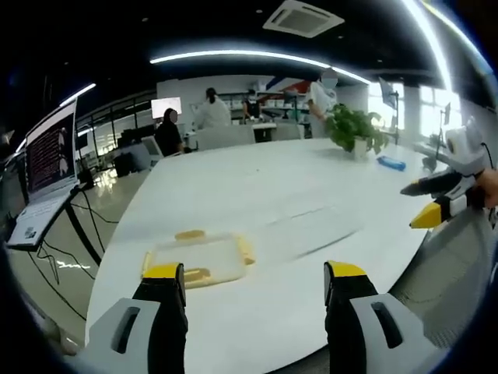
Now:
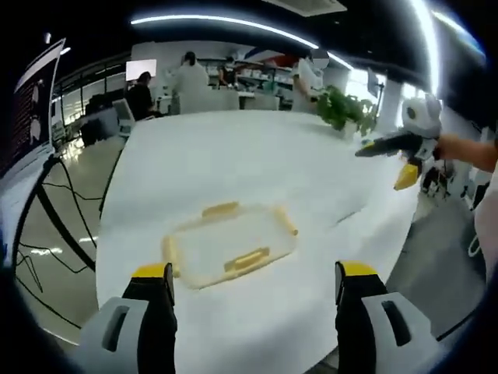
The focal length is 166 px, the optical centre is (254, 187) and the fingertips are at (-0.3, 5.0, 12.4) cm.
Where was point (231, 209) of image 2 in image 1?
[200, 236]
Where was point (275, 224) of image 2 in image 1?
[236, 252]
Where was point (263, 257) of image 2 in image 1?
[204, 277]
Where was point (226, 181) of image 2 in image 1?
[222, 210]
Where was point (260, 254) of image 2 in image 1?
[199, 273]
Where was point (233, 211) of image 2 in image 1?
[202, 238]
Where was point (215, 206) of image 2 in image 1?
[184, 232]
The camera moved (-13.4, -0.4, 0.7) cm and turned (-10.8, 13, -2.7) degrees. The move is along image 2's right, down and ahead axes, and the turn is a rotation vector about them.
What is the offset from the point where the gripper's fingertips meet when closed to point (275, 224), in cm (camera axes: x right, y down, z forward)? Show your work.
In image 1: (236, 252)
Lens distortion: small
Without the rotation = (236, 252) rotated by (10.8, -13, 2.7) degrees = (196, 219)
Shift in x = 196 − 275 = -79 px
Pixels from centre = 196 − 254 = -58 px
Depth = (focal length × move right − pixels from centre × move ahead) / shift = (166 × (-13.4) − (-58) × 0.7) / (-79) = (-2224.4 − (-40.6)) / (-79) = -2183.8 / (-79) = 27.6 cm
Right of the camera ≈ 3.7 cm
Down from the camera ≈ 6.4 cm
From the fingertips = (right, down, depth) − fingertips = (3.7, 6.4, 27.6) − (-0.3, 5.0, 12.4) = (4.0, 1.4, 15.2) cm
Would the fingertips close on that exact spot? no
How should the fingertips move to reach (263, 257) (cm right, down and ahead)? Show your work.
In image 1: (204, 277)
Lens distortion: too large to triangulate
Estimated depth ≈ 19.5 cm
Right of the camera ≈ 1.2 cm
Down from the camera ≈ 8.8 cm
From the fingertips = (right, down, depth) − fingertips = (1.2, 8.8, 19.5) − (-0.3, 5.0, 12.4) = (1.5, 3.8, 7.1) cm
Would the fingertips close on that exact spot? no
